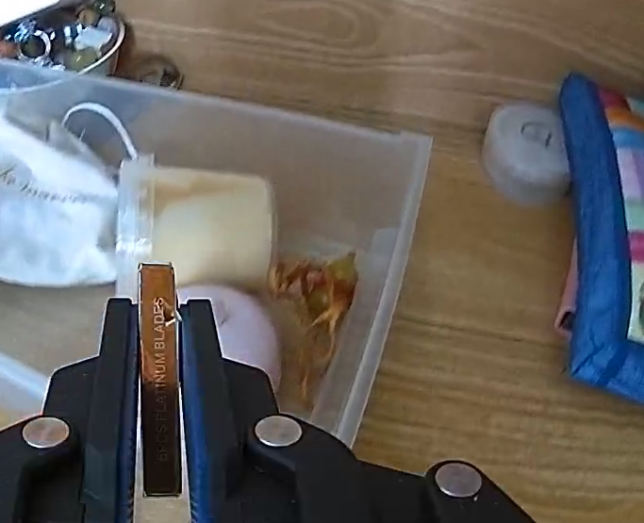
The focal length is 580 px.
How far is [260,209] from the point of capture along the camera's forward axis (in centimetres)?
24.7

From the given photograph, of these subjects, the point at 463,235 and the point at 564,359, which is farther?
the point at 463,235

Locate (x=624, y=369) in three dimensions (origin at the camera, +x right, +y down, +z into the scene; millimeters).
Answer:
(131, 49, 221)

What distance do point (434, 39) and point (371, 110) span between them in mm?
69

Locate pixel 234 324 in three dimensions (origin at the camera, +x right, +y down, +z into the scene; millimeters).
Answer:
(-33, 24, 223)

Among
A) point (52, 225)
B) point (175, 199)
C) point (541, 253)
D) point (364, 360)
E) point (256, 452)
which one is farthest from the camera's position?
point (541, 253)

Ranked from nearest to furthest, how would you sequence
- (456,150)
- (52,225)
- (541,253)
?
1. (52,225)
2. (541,253)
3. (456,150)

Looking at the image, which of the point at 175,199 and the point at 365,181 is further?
the point at 365,181

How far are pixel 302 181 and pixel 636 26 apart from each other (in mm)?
235

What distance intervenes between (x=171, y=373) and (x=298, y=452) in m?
0.035

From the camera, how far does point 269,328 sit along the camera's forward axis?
0.230m

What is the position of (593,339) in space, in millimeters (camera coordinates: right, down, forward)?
(116, 35, 226)

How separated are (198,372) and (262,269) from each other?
15.7cm

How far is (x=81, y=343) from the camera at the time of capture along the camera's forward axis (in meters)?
0.259

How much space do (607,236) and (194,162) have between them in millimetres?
210

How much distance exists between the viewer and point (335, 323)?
26.5 centimetres

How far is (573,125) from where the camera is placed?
31.2 centimetres

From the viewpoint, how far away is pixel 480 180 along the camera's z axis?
1.167ft

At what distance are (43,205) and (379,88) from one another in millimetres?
229

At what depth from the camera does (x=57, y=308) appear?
0.879 feet

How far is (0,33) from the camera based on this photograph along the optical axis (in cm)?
31.7

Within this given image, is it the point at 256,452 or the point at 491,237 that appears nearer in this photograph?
the point at 256,452

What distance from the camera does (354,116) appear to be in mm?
386
